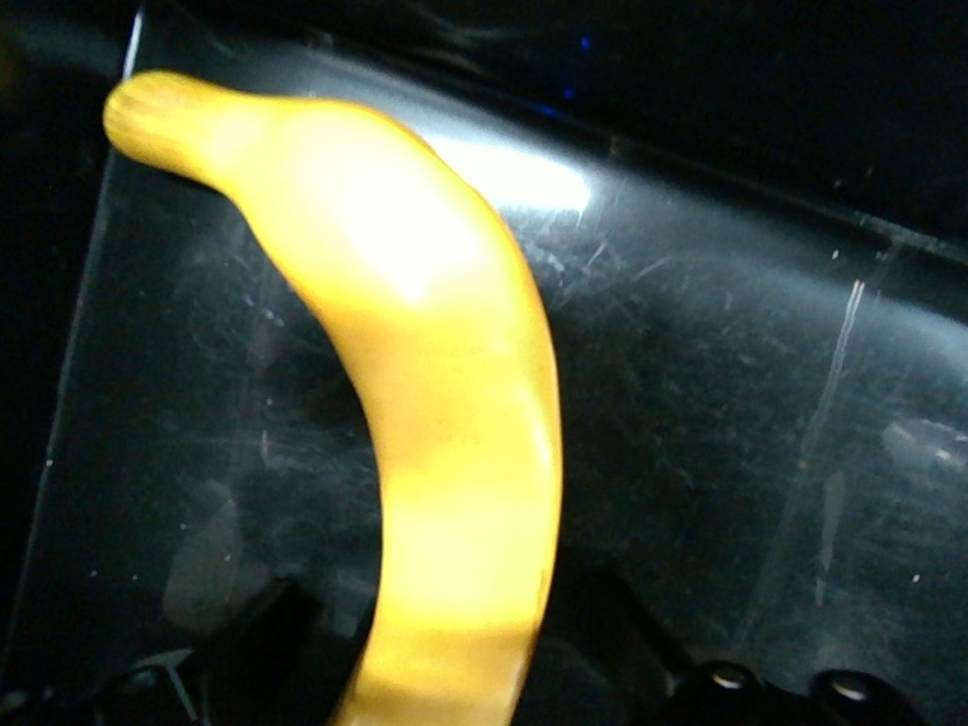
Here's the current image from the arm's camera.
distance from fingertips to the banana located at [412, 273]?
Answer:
10.3 cm away.
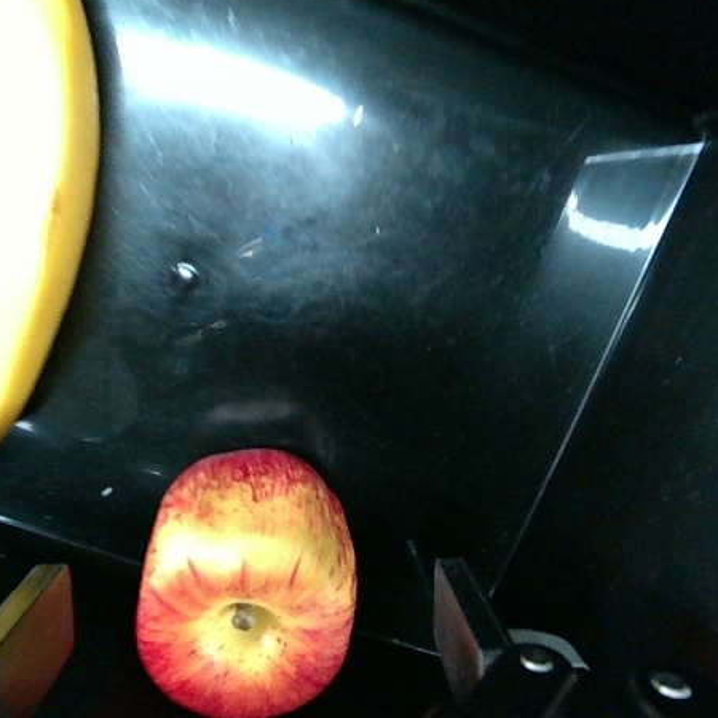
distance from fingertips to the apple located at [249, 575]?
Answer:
0.3 cm away.
